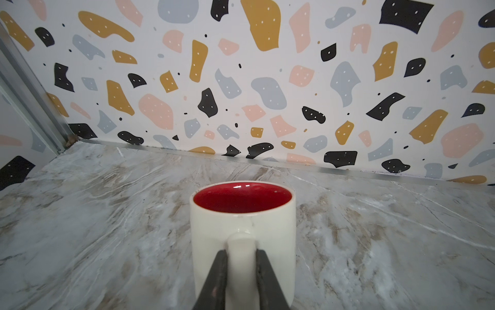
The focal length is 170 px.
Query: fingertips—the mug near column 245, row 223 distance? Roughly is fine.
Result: 2 centimeters
